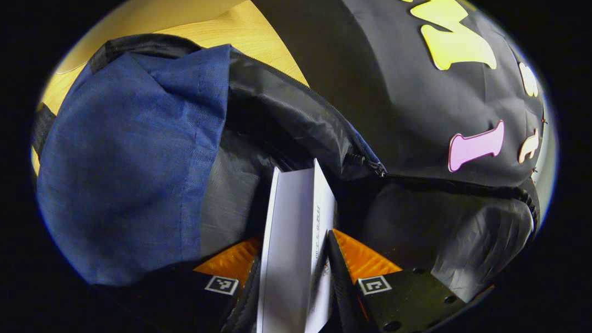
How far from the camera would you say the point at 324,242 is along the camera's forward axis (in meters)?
0.118

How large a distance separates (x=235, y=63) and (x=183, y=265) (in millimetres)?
139

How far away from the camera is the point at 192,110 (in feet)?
0.261

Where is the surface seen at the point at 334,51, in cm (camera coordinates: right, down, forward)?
(8.4, -28.9, 30.1)

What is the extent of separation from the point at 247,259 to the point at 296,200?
0.056 meters

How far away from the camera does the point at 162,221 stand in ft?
0.219

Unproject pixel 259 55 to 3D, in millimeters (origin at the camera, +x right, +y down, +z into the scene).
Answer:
(-61, -204, 227)

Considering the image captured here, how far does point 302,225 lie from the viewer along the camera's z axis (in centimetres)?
10.7

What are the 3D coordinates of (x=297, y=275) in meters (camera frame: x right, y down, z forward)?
(0.000, 0.075, 0.086)

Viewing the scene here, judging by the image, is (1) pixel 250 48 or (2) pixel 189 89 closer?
(2) pixel 189 89

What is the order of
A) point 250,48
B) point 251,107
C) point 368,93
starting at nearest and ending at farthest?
1. point 251,107
2. point 250,48
3. point 368,93

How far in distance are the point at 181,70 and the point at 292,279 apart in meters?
0.152

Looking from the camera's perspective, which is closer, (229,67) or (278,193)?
(229,67)

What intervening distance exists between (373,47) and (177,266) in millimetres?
465

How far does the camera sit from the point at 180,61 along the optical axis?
2.64 inches

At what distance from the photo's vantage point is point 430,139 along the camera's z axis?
0.382 metres

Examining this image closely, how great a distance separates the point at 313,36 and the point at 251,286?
0.454 meters

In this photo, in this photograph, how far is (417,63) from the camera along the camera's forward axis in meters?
0.246

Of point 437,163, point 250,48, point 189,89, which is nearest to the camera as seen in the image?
point 189,89

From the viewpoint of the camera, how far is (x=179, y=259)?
69 millimetres

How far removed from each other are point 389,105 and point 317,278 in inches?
16.89

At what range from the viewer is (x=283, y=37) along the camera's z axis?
0.297 metres

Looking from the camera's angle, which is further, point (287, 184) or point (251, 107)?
point (287, 184)
